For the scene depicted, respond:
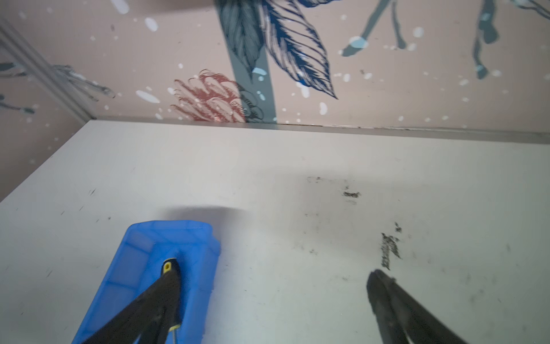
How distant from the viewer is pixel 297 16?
33.0cm

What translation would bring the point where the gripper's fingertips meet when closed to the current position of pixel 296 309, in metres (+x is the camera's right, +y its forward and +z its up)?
(0.030, 0.157, -0.121)

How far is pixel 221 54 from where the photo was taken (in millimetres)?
409

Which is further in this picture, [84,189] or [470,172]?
[84,189]

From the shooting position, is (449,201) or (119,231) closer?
(449,201)

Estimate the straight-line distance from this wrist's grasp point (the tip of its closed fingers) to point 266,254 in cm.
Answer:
21.4

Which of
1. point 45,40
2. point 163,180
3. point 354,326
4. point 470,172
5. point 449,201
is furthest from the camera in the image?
point 45,40

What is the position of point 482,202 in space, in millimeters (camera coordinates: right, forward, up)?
(318, 293, -48)

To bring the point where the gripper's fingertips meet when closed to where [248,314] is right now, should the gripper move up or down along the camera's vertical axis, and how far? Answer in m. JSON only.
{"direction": "down", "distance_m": 0.130}

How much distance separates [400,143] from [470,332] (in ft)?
0.904

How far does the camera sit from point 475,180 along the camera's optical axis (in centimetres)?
31.5

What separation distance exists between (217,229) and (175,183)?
151 millimetres

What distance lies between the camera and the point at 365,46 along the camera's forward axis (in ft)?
1.107

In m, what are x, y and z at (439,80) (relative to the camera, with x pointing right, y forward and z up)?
(0.299, 0.347, 0.149)

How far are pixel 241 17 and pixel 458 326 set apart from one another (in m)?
0.521

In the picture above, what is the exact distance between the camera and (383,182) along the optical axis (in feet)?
1.104

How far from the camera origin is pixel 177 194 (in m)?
0.387

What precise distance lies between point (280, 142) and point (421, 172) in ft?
0.881

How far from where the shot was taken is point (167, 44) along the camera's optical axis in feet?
1.378

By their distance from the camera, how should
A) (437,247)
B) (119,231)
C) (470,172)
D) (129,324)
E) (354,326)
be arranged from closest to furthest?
(129,324)
(354,326)
(437,247)
(470,172)
(119,231)

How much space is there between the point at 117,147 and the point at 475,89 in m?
0.789

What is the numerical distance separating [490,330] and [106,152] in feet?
2.500

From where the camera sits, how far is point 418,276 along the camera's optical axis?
252 millimetres

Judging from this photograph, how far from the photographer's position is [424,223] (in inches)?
11.36

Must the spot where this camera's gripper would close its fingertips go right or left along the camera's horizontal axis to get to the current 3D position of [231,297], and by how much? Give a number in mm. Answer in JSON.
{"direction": "left", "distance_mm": 59}

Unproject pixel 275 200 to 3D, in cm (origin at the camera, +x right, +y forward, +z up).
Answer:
(0.2, 34.8, -5.3)

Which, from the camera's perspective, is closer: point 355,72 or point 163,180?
point 355,72
